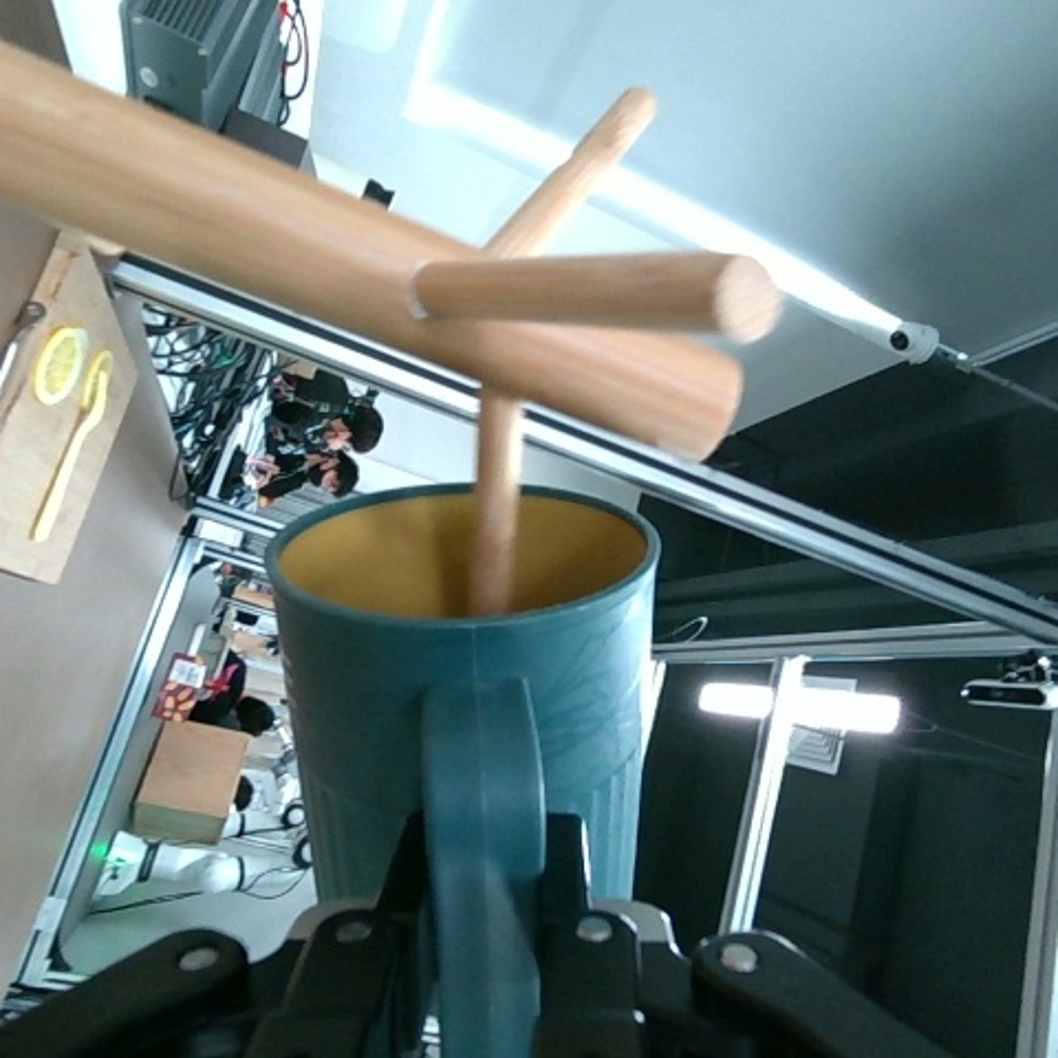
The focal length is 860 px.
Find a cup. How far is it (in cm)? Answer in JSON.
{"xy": [380, 640], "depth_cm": 14.6}
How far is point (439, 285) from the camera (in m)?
0.150
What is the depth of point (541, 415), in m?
0.833
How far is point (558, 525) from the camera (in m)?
0.209
